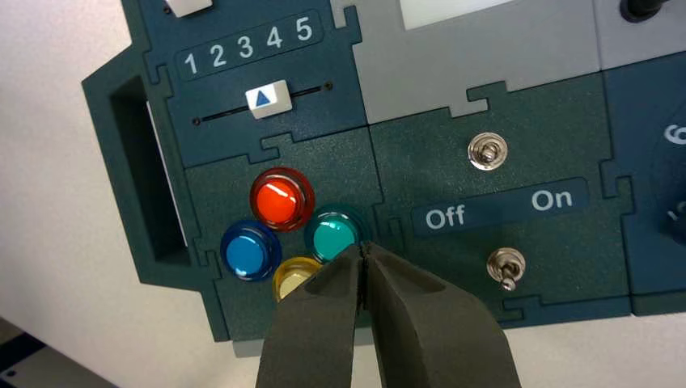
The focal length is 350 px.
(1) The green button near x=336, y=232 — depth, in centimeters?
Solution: 16.2 cm
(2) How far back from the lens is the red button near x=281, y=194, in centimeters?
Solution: 16.4 cm
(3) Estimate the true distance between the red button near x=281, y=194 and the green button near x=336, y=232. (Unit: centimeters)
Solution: 3.2 cm
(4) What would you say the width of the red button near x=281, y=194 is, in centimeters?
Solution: 3.1 cm
